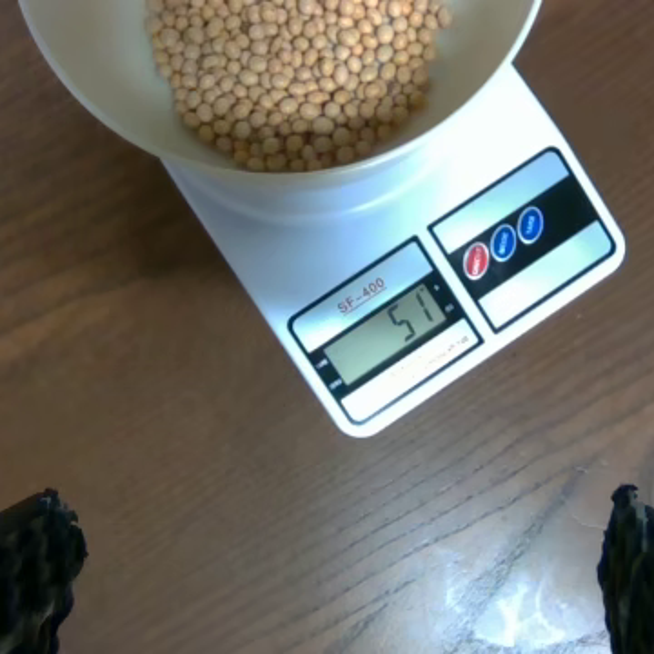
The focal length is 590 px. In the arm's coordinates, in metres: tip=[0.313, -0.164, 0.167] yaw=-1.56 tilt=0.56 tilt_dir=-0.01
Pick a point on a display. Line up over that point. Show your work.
Display: at (407, 318)
Going straight down, the gripper lands at: (339, 443)
Gap right in the image ≈ 0.030 m
Gap up in the image ≈ 0.055 m
Image right, in the arm's axes = (cos(yaw), sin(yaw)) = (cos(-1.56), sin(-1.56)) = (0.011, -1.000)
Image up, in the arm's axes = (-sin(yaw), cos(yaw)) = (1.000, 0.011)
Move = gap right * image right + gap up * image up = 0.030 * (0.011, -1.000) + 0.055 * (1.000, 0.011) = (0.055, -0.029) m
New position = tip + move = (0.313, -0.164) + (0.055, -0.029) = (0.368, -0.193) m
Length of the move = sqrt(0.055^2 + (-0.029)^2) = 0.062 m
Lined up already (within 0.02 m)? 0.062 >= 0.02, so no
